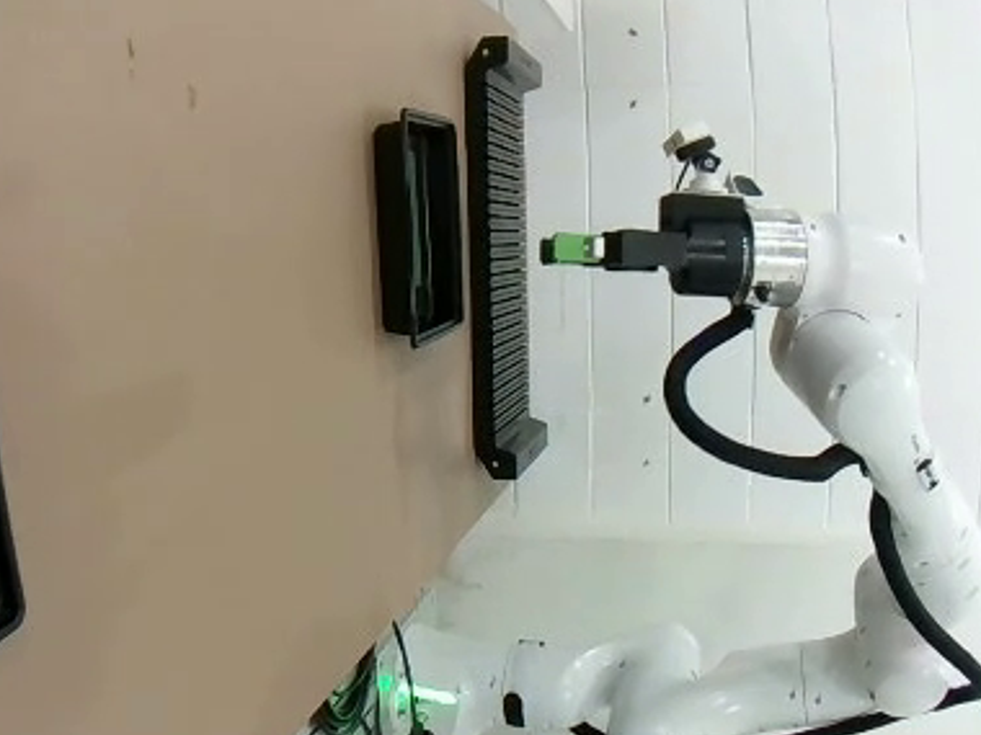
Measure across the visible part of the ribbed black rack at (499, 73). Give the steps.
True span ≈ 47.5 cm
Edge pixels: (502, 37), (508, 478)
Span in the image = √((508 - 502)² + (478 - 37)²) = 441 px
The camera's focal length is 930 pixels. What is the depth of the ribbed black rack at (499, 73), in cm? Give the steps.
Distance = focal length · true span / span in the image = 930 · 47.5 / 441 = 100.2 cm
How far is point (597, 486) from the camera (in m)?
2.241
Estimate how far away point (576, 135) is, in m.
2.052
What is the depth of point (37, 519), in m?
0.361
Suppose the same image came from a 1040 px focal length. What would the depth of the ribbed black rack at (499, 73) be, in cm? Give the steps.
Distance = focal length · true span / span in the image = 1040 · 47.5 / 441 = 112.0 cm
